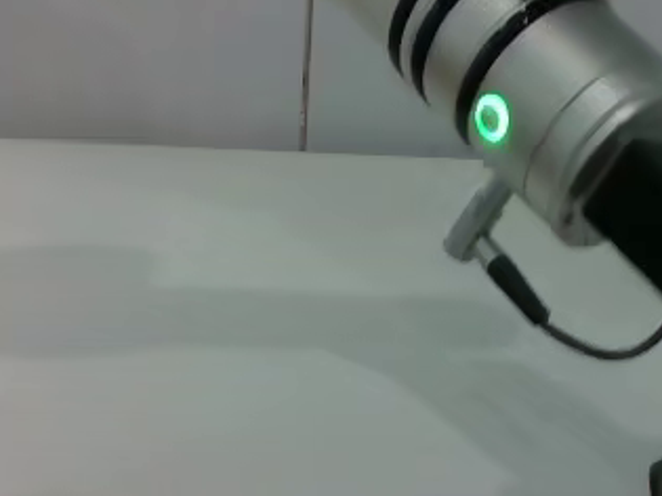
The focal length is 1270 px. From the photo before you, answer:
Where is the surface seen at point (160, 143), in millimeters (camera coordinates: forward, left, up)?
(825, 107, 66)

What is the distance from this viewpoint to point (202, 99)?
32.07 inches

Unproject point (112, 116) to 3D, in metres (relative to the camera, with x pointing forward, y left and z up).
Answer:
(0.811, 0.135, 0.081)

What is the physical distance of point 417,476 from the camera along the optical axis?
19.60 inches

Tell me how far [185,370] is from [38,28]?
30.6cm

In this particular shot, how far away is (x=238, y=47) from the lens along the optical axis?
0.80 meters

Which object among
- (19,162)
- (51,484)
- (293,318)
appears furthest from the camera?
(19,162)

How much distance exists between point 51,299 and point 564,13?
320mm

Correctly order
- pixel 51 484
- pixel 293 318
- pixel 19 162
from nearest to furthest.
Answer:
1. pixel 51 484
2. pixel 293 318
3. pixel 19 162

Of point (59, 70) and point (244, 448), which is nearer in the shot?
point (244, 448)

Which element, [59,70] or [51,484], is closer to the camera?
[51,484]

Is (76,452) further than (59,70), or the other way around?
(59,70)

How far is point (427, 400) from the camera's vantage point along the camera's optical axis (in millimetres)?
554

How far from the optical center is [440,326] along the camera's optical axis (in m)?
0.62

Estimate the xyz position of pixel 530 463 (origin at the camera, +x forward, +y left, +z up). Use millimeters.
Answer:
(514, -82, -88)

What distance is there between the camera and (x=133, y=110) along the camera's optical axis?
0.81m

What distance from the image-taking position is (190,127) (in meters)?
0.82

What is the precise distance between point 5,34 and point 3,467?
1.211 feet

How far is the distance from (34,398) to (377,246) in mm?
239

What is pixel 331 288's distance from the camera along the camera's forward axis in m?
0.65

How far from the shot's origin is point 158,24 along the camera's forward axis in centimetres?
78.9

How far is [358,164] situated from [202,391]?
1.039 feet

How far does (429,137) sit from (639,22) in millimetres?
156
